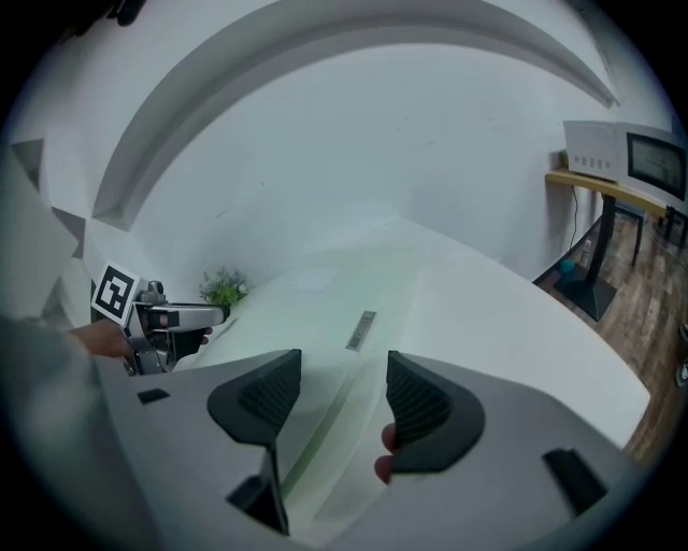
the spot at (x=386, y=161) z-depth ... 42 centimetres.
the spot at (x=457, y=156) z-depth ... 41 centimetres.
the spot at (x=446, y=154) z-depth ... 41 centimetres.
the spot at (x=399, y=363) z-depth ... 8 centimetres.
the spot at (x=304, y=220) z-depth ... 49 centimetres.
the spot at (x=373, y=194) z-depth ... 46 centimetres.
